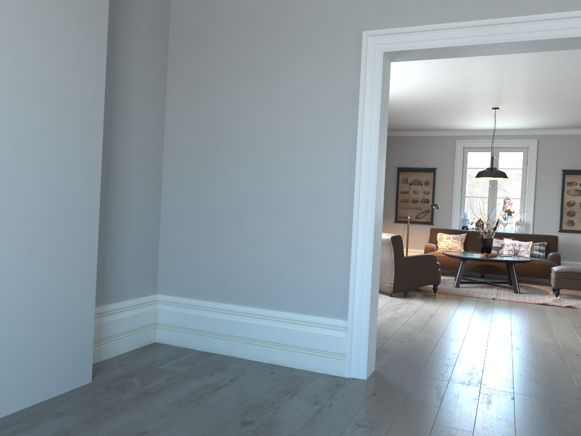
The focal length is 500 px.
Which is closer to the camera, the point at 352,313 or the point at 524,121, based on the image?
the point at 352,313

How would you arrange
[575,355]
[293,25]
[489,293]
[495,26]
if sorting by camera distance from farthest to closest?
1. [489,293]
2. [575,355]
3. [293,25]
4. [495,26]

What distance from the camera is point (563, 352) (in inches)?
161

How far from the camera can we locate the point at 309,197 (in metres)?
3.36

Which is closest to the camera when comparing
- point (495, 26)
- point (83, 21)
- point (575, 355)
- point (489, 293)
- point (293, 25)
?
point (83, 21)

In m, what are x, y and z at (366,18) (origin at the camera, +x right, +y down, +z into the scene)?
(0.48, -1.25, 3.22)

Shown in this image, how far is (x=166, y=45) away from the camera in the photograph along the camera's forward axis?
3.80 metres

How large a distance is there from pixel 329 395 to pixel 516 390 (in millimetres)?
1209

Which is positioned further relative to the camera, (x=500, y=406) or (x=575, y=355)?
(x=575, y=355)

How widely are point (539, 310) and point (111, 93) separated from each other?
5.28 metres

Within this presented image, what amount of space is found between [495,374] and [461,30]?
2250 mm

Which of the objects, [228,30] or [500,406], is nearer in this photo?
[500,406]

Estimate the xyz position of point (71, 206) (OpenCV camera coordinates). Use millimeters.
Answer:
(-1177, -45, 2699)

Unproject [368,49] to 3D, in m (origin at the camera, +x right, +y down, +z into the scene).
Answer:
(0.49, -1.05, 3.18)

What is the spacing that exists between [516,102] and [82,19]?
6.29m

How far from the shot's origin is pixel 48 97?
253cm

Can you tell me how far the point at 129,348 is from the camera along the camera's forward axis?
353cm

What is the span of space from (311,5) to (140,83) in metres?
1.30

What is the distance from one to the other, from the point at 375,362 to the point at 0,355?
2.34 meters

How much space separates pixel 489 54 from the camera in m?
3.11

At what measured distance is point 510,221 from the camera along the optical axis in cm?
952

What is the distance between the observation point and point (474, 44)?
9.66 feet

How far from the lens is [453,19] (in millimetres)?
3004
